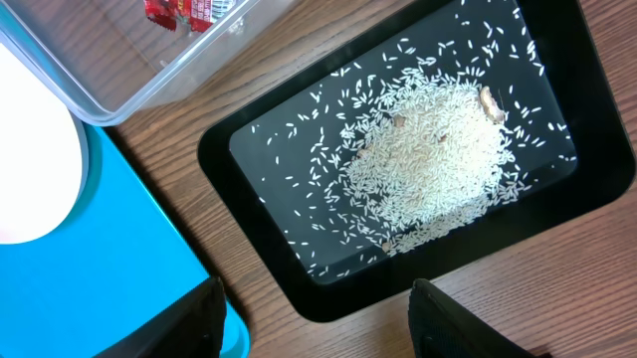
Say the depth of the black tray @ 325,297. Report lengths in inches. Number only. 11.7
Please give the horizontal and the vertical move that line up the jaws with the black tray @ 325,297. Report lengths in inches. 0.3 right and 6.0 down
